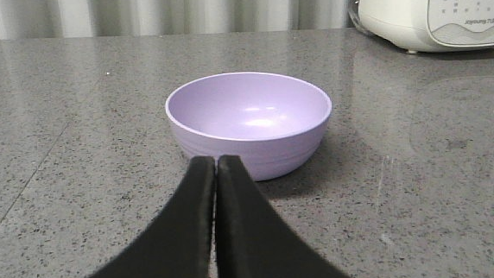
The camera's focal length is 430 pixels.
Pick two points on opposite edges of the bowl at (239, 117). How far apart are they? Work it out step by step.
Real span ≈ 12.9 cm
Opposite edges: (170, 94), (318, 143)
Span in pixels = sqrt((318 - 170)^2 + (143 - 94)^2) = 156 px
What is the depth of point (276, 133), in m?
0.386
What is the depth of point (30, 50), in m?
0.717
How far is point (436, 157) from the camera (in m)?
0.369
